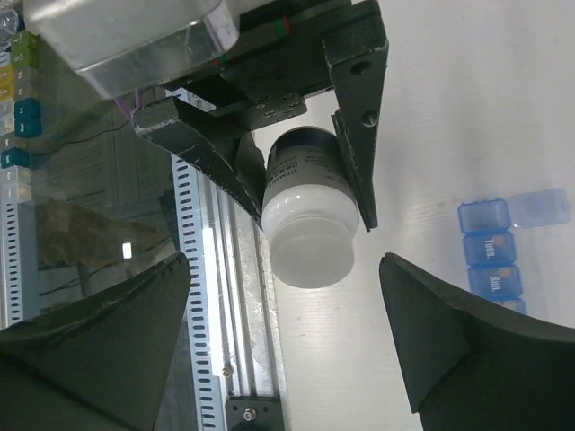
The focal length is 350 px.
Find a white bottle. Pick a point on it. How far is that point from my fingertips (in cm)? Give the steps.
Where the fingertips would meet: pixel (285, 259), depth ≈ 14.9 cm
White bottle: pixel (310, 219), depth ≈ 16.0 cm
Ahead = object depth − fingertip depth = 16.0 − 14.9 = 1.1 cm
Right of the fingertips ≈ 1.1 cm
Down from the fingertips ≈ -1.7 cm
Total distance = √(ahead² + right² + down²) = √(1.1² + 1.1² + (-1.7)²) = 2.3 cm
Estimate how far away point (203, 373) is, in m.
0.431
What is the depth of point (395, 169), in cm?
35.4
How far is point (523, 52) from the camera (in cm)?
31.6
